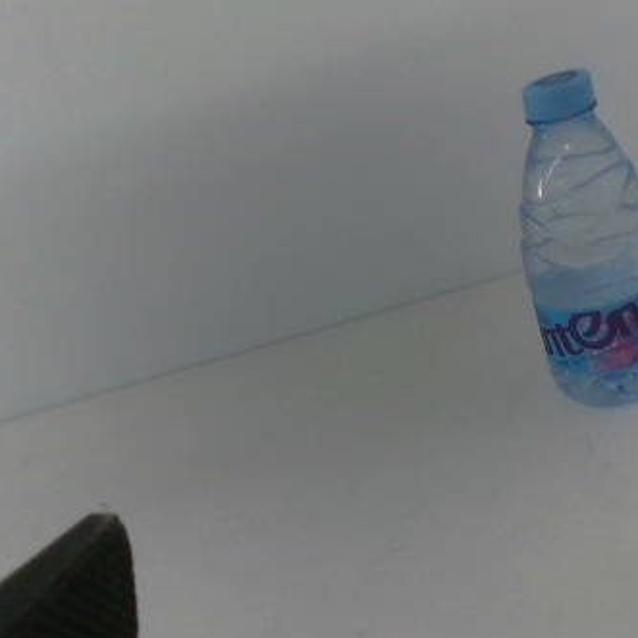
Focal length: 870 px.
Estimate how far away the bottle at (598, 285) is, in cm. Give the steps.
Physical span: about 16.2 cm
Opposite edges: (547, 77), (627, 400)
Apparent span = sqrt((627 - 547)^2 + (400 - 77)^2) = 333 px
Distance from the camera = focal length * physical span / apparent span = 870 * 16.2 / 333 = 42.3 cm
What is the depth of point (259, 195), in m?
0.61
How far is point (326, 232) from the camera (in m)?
0.62
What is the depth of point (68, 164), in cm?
60.4
